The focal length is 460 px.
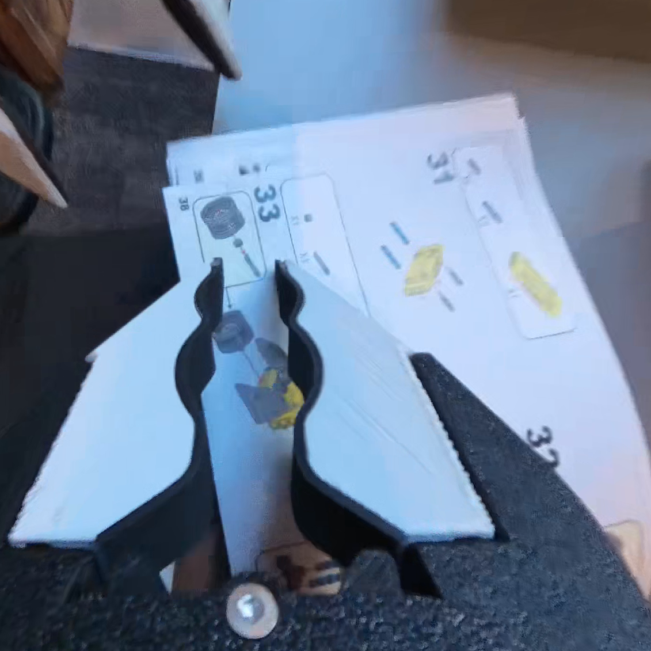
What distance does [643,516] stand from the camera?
161 mm

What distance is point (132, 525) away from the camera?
0.061m

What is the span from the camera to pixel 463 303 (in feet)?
0.537

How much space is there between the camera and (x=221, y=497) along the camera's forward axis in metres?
0.136

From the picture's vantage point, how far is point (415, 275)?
16.2cm

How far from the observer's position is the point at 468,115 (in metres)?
0.176

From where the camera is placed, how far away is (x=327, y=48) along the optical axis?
167 mm

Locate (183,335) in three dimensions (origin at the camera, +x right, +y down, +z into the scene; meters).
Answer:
(-0.032, 0.002, 0.098)

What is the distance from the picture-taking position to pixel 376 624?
5.3cm

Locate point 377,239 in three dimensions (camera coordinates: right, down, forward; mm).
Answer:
(16, -30, 162)

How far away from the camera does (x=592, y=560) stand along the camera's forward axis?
0.068 meters
